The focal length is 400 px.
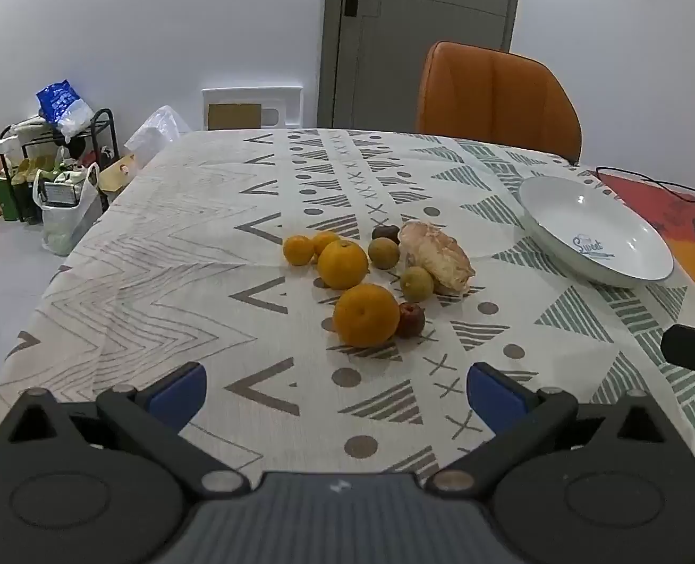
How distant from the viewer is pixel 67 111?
1.320 m

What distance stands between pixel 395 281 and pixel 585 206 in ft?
1.012

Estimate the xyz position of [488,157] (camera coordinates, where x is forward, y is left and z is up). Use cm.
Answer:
(56.4, -21.8, 19.1)

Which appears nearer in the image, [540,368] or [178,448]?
[178,448]

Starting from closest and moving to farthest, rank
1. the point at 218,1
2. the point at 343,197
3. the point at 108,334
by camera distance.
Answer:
the point at 108,334 → the point at 343,197 → the point at 218,1

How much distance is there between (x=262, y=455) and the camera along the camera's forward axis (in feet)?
0.635

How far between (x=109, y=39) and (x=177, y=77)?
41.0cm

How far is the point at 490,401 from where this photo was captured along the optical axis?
118 mm

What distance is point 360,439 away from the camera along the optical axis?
0.208 metres

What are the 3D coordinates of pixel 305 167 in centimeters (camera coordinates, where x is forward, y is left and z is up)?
(47.2, 5.1, 14.2)

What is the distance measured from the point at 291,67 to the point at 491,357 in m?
1.661

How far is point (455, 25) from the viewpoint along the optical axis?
4.844 ft

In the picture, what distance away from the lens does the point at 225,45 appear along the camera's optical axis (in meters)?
1.436

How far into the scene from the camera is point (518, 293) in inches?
12.63

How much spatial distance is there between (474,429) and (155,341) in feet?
0.702

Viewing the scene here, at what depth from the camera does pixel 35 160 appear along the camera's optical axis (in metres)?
1.460

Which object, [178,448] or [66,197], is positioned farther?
[66,197]

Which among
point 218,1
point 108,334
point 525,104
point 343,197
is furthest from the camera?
point 218,1

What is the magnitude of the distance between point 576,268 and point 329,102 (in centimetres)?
158.5

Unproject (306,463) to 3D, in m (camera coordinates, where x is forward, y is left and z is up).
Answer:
(0.193, 0.021, -0.096)

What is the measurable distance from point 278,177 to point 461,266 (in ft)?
0.816

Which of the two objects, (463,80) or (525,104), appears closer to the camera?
(463,80)

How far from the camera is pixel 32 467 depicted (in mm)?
49
